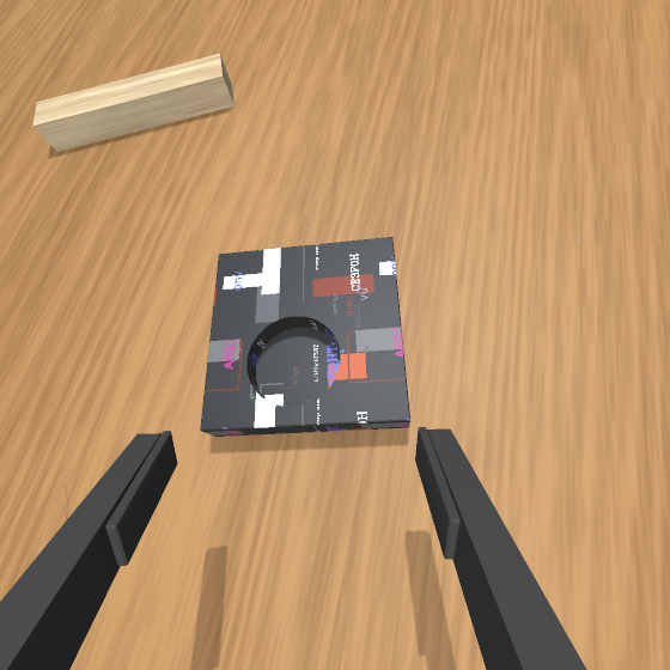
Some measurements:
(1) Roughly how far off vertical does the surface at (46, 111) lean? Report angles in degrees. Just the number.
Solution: 90
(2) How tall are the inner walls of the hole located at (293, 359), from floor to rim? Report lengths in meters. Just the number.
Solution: 0.013
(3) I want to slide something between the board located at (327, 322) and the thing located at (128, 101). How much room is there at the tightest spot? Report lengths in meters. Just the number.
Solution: 0.134
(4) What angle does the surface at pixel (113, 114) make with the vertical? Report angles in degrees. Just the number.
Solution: 0
